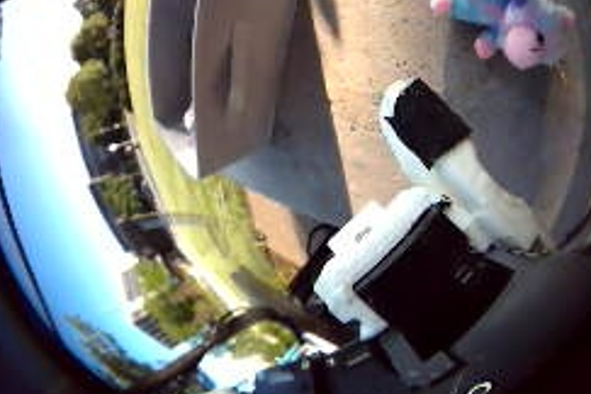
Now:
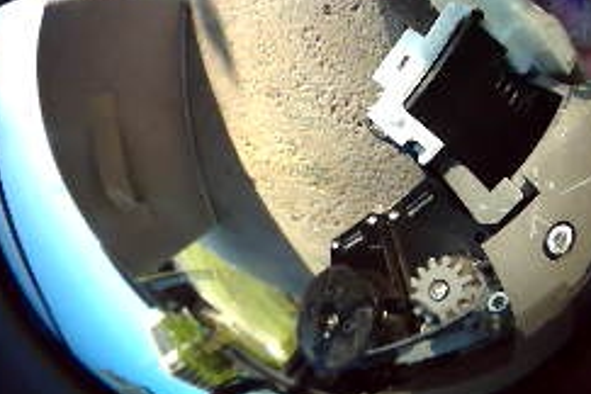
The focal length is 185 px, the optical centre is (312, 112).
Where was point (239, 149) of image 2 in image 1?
[327, 80]
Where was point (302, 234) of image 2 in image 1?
[352, 142]
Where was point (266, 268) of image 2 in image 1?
[298, 185]
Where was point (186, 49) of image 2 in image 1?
[295, 10]
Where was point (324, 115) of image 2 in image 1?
[391, 68]
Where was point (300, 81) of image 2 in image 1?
[382, 49]
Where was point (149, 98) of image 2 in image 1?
[269, 35]
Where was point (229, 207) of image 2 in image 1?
[293, 126]
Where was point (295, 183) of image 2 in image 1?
[361, 104]
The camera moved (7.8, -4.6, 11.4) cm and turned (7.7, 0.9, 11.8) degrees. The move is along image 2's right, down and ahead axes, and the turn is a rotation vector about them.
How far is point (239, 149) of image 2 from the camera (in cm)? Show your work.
Same point in image 1: (327, 80)
Lens distortion: small
Without the rotation = (327, 80) rotated by (-7.7, -0.9, -11.8) degrees = (320, 103)
Disparity in x = 320 − 239 = 81 px
Pixels from centre = 320 − 312 = 8 px
Depth = (focal length × move right − pixels from centre × move ahead) / disparity = (185 × 7.8 − 8 × 11.4) / 81 = (1443 − 91.2) / 81 = 1351.8 / 81 = 16.7 cm
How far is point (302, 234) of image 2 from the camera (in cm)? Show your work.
Same point in image 1: (352, 142)
Lens distortion: too large to triangulate
Depth by eye ≈ 15.5 cm
